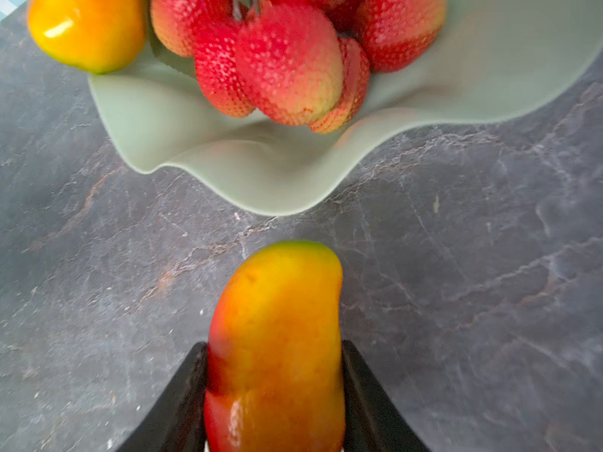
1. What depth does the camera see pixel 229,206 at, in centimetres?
Depth: 15.7 cm.
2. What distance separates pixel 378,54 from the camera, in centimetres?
I'd say 11.4 cm.
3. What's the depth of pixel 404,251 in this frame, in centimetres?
I'd say 12.6 cm.
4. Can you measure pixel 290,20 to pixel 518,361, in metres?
That's roughly 0.144 m.
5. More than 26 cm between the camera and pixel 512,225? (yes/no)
no
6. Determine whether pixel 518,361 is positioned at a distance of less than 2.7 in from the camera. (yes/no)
no
